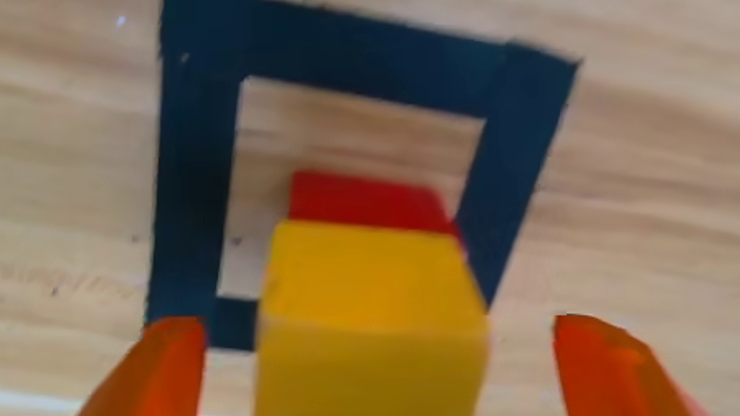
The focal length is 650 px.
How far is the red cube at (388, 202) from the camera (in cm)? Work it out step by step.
True size ≈ 4.1 cm
Endpoints: (289, 194), (445, 208)
Size in pixels = √((445 − 289)² + (208 − 194)²) = 157 px
Depth = focal length × true size / size in pixels = 650 × 4.1 / 157 = 17.0 cm
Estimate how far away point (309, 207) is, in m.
0.154
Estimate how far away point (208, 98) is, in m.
0.162
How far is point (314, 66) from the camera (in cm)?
15.9
